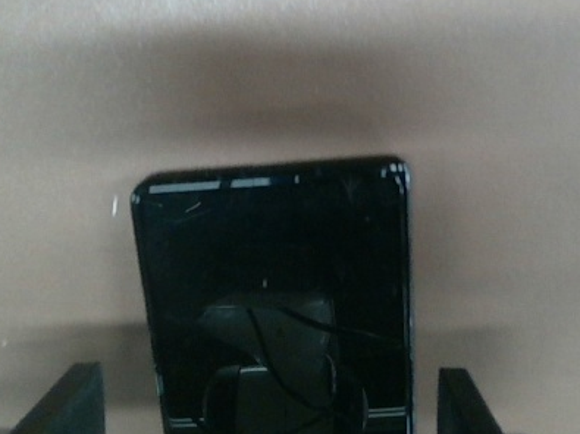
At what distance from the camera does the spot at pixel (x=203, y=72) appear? 14.2 cm
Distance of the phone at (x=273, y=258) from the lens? 14.8 cm
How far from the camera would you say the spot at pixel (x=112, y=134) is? 14.6 cm
